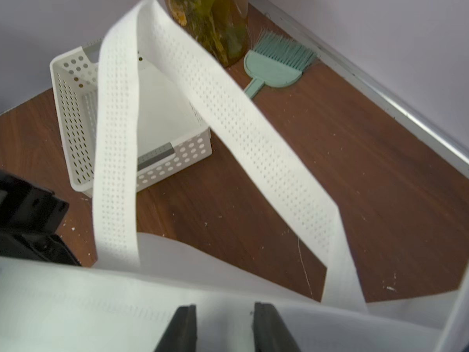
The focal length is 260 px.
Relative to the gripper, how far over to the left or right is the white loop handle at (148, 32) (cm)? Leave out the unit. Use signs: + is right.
-3.3

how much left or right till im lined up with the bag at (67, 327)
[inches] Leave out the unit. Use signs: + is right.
-2.4

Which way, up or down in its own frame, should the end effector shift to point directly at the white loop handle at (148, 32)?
up

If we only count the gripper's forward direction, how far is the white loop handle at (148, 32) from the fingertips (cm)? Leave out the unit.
8.3

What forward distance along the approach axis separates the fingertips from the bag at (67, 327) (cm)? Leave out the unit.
0.8

